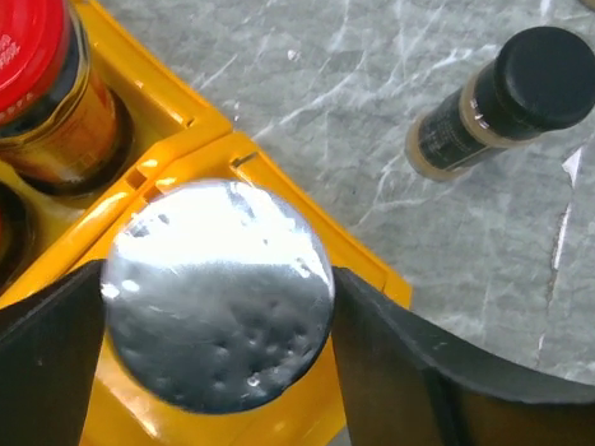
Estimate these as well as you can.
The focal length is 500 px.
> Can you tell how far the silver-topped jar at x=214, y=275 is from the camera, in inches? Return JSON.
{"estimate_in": 4.8}
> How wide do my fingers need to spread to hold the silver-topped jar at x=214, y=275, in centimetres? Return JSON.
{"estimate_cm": 5.7}
